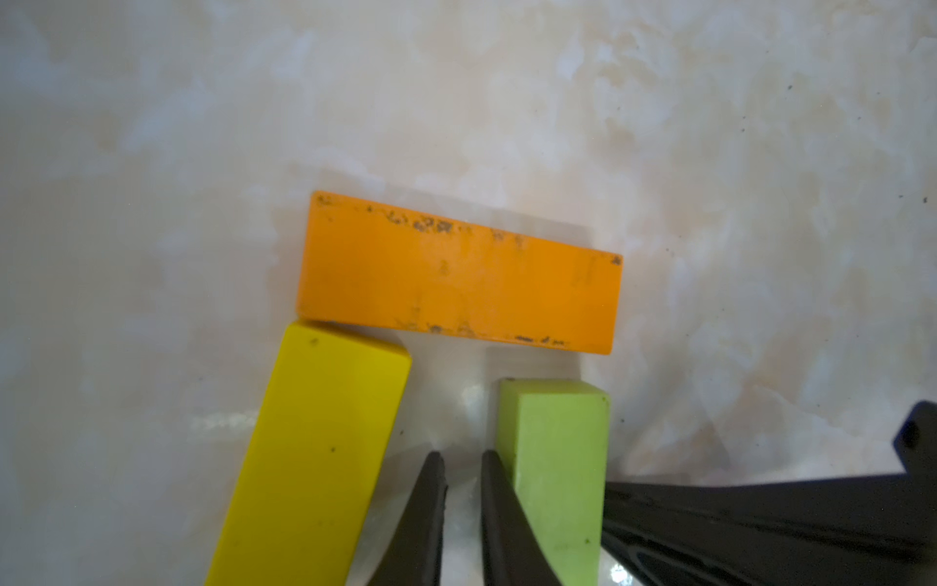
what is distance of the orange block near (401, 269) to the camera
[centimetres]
8.0
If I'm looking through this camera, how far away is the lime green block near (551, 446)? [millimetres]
87
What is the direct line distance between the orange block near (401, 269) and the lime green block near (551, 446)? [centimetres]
5.9
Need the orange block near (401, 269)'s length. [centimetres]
8.5
